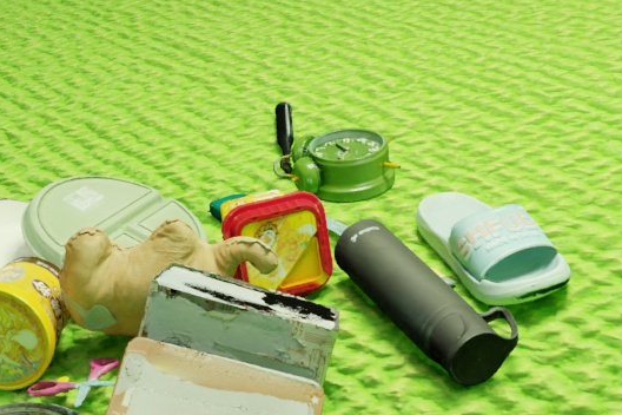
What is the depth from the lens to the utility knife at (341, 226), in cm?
123.6
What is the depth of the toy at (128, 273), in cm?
112.4
